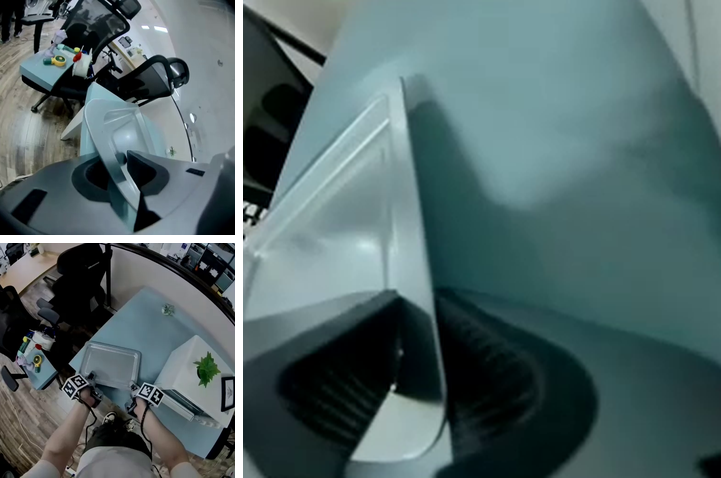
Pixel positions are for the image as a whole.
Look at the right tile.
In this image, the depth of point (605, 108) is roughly 4.0 inches.
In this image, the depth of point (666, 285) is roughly 3.3 inches.
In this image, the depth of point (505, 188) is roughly 4.8 inches.
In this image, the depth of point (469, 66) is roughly 6.0 inches.
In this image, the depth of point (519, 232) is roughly 4.5 inches.
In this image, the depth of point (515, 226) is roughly 4.6 inches.
